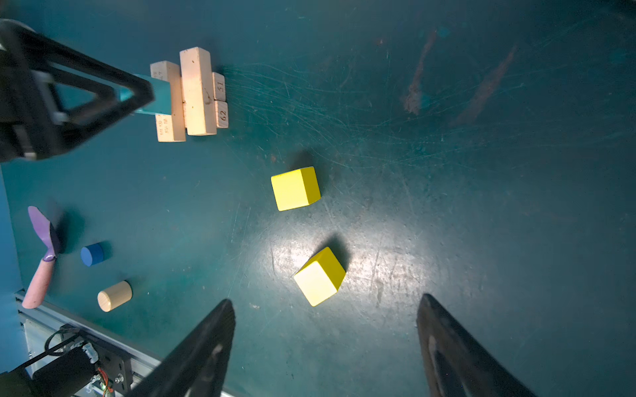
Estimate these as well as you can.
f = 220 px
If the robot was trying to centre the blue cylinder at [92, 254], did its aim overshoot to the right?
yes

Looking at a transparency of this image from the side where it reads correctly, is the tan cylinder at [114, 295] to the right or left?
left

